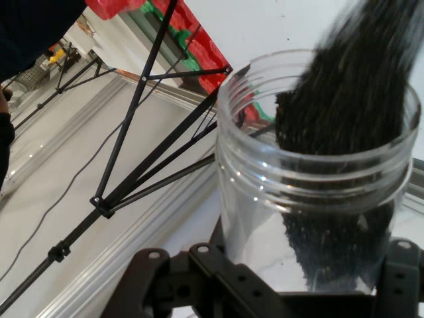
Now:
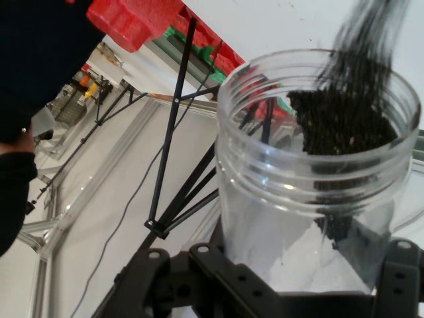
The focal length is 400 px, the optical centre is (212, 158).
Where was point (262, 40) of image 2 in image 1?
[239, 32]
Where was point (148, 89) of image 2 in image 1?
[117, 65]
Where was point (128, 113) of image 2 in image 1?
[93, 86]
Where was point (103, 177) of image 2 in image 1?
[54, 147]
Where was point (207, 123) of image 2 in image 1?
[171, 110]
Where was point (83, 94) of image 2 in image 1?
[48, 58]
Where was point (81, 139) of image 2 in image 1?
[37, 104]
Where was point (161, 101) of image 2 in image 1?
[129, 79]
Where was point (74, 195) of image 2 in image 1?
[21, 162]
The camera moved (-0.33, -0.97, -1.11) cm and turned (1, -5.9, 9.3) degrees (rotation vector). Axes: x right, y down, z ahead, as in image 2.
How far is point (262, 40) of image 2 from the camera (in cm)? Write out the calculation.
Match in image 1: (239, 32)
Lens distortion: small
Corrected for the turn = (239, 32) rotated by (-1, 5.9, -9.3) degrees = (260, 32)
Disparity in y = 32 - 40 = -8 px, too small to triangulate
Estimated depth: about 65.1 cm
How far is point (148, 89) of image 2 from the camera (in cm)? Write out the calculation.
Match in image 1: (117, 65)
Lens distortion: small
Corrected for the turn = (117, 65) rotated by (-1, 5.9, -9.3) degrees = (147, 87)
Disparity in y = 87 - 89 = -2 px, too small to triangulate
Estimated depth: about 223.6 cm
